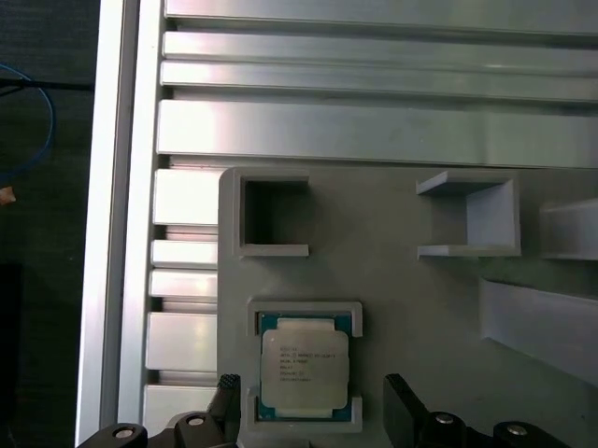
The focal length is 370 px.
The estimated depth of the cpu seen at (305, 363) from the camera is 0.180 meters.
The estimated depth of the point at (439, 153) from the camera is 0.208 meters.
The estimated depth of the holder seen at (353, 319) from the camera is 0.184 meters.
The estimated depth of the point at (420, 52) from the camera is 0.211 meters.
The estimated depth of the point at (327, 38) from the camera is 0.211 meters.
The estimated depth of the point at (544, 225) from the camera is 0.200 meters.
